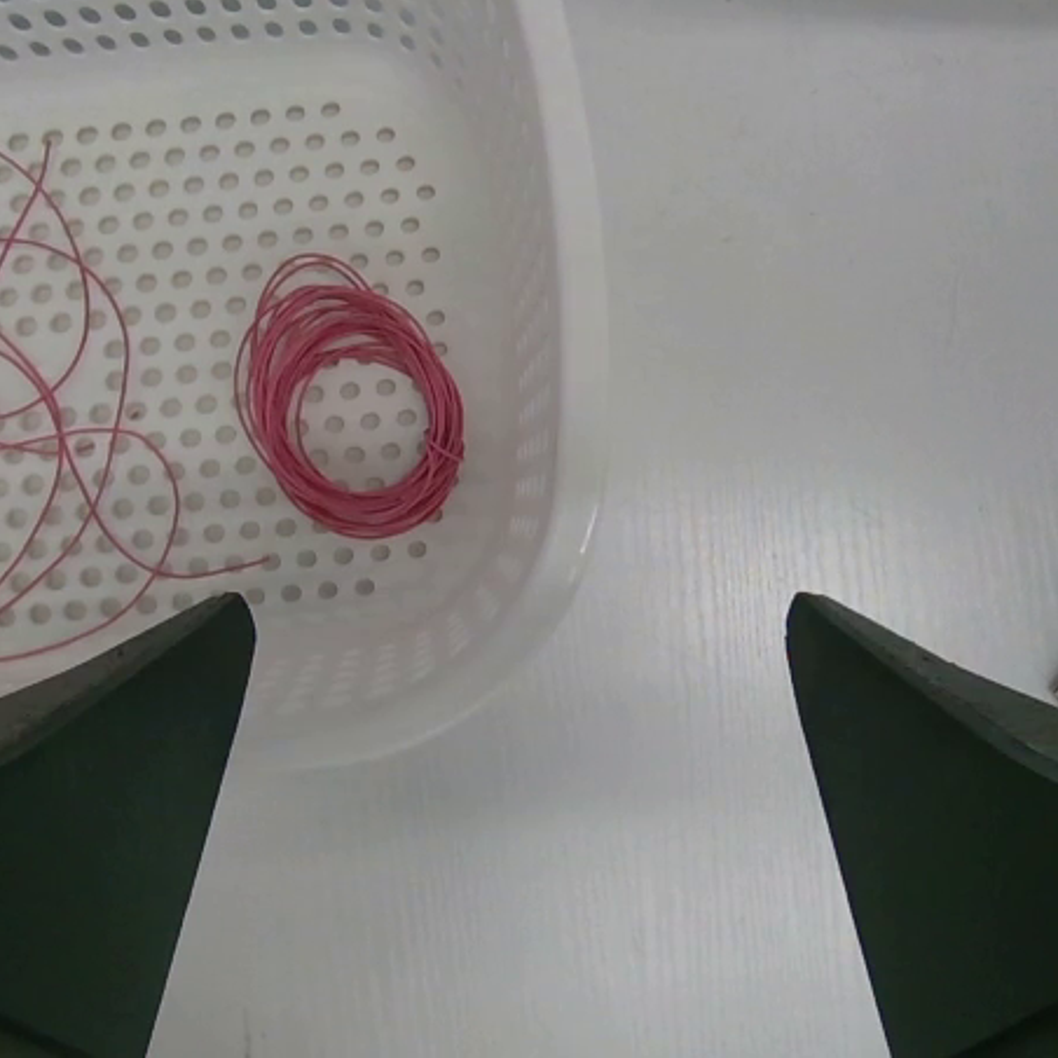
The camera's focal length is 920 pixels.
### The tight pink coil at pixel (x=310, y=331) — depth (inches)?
11.5

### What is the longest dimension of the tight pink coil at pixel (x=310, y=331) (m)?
0.095

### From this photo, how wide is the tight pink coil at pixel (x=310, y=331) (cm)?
6.5

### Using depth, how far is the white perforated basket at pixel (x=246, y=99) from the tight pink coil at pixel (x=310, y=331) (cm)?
8.6

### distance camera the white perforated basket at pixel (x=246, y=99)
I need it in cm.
30.7

